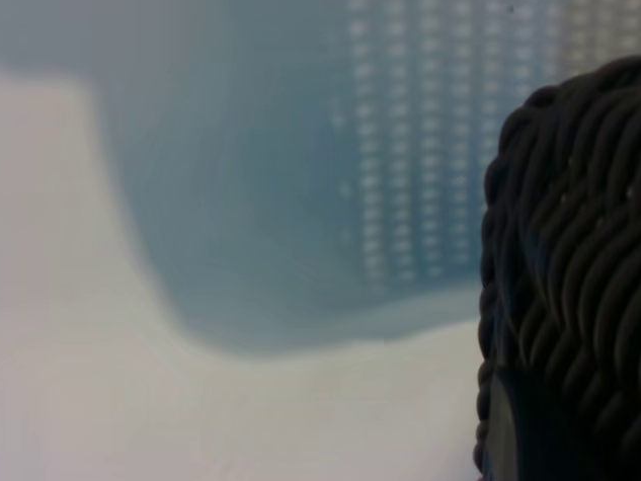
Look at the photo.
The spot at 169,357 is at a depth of 8.0 in.
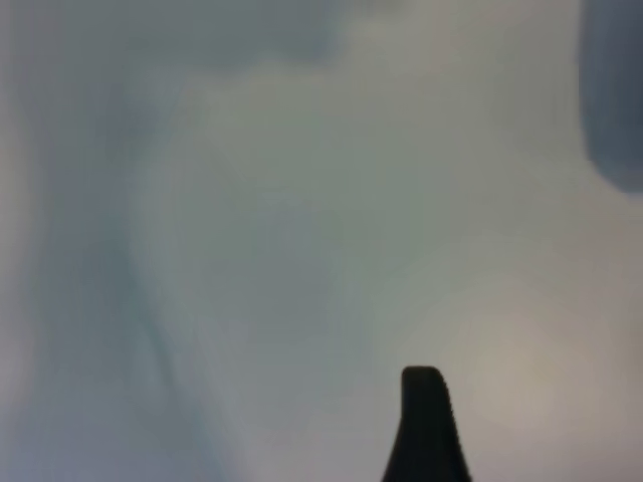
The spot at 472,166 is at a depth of 9.5 in.
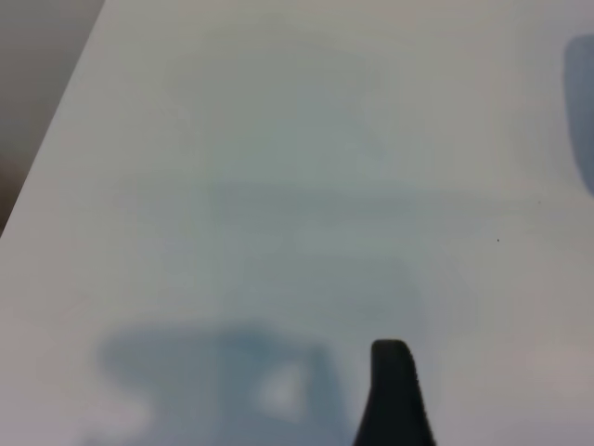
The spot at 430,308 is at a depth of 8.9 in.
